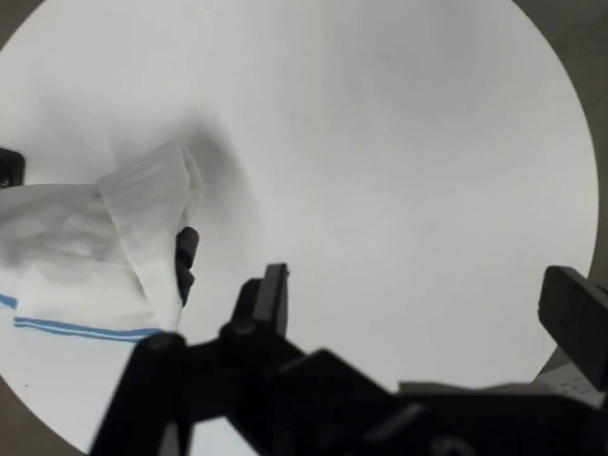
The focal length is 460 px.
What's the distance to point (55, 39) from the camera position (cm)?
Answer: 55.2 cm.
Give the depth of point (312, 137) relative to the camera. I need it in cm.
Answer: 59.6 cm.
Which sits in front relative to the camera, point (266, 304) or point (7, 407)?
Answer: Point (266, 304).
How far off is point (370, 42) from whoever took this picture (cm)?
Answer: 55.8 cm.
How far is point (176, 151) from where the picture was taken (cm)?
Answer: 47.9 cm.
